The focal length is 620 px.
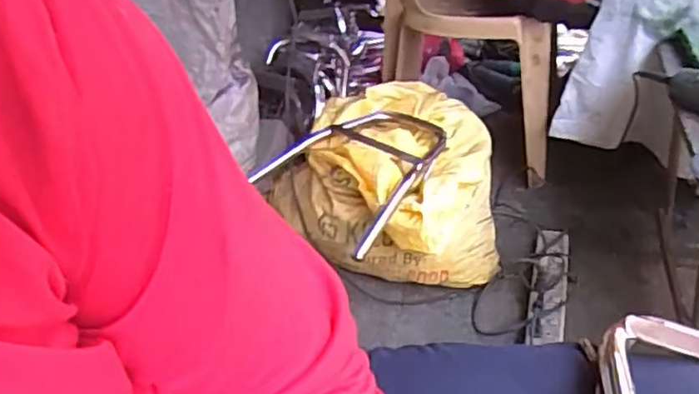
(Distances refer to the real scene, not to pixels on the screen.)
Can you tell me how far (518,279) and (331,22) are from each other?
1.179 meters

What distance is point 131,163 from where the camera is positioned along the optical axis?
0.190 meters

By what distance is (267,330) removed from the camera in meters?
0.269

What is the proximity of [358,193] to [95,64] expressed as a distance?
98.9 cm

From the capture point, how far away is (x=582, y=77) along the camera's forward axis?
1.301 meters

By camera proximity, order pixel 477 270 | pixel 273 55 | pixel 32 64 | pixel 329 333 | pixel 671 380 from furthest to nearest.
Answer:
pixel 273 55
pixel 477 270
pixel 671 380
pixel 329 333
pixel 32 64

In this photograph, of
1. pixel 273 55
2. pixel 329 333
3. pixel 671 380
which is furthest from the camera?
pixel 273 55

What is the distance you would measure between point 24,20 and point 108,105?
31 mm

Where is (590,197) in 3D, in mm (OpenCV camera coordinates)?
(560, 2, 1411)

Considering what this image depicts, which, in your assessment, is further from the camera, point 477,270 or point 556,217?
point 556,217

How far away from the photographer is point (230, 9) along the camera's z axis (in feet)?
3.791

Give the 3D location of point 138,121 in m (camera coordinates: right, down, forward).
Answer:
(-0.063, -0.023, 0.190)

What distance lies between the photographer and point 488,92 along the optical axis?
1.803 m

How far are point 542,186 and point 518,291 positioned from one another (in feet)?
1.184

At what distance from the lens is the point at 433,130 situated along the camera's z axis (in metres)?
1.269

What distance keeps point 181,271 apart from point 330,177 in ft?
3.244

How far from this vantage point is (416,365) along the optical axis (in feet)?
1.487

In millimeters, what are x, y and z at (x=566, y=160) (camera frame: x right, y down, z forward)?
(501, -84, 1404)

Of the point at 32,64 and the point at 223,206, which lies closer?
the point at 32,64

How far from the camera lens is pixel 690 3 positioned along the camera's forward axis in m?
1.149

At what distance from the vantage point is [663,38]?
120.3 cm

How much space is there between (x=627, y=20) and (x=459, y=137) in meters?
0.400

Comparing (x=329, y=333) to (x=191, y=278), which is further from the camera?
(x=329, y=333)
